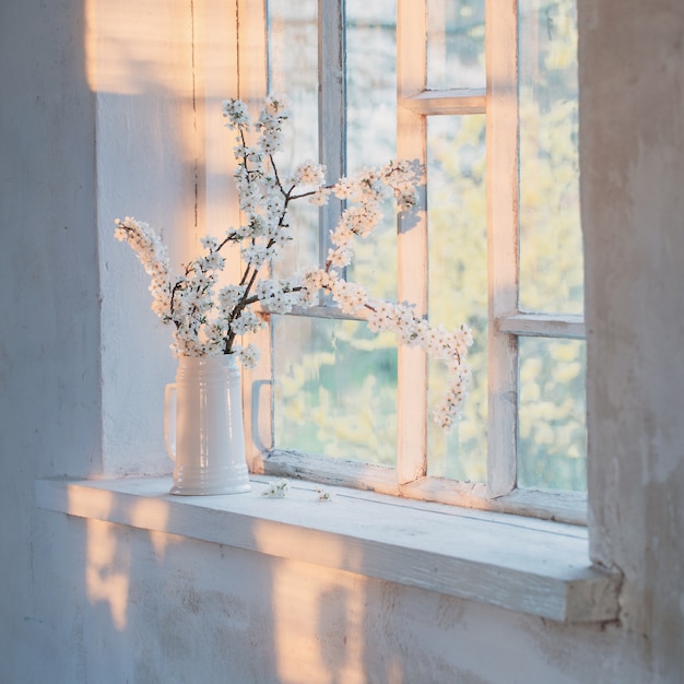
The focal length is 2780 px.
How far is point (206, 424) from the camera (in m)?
4.365
